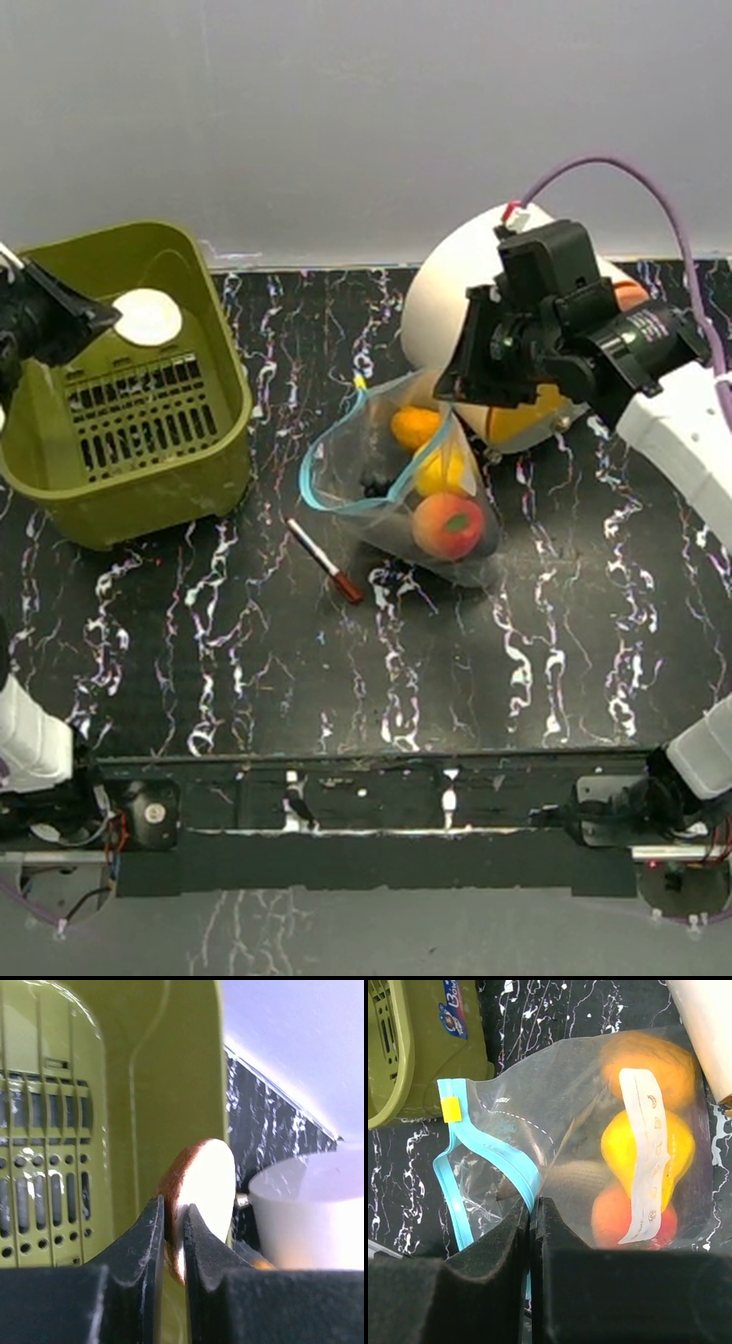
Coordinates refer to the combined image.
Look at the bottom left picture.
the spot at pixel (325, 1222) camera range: 42 centimetres.
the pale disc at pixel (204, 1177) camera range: 16 centimetres.
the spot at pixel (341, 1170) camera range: 50 centimetres.
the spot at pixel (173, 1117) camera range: 29 centimetres.
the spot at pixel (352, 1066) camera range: 57 centimetres.
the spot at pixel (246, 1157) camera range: 58 centimetres.
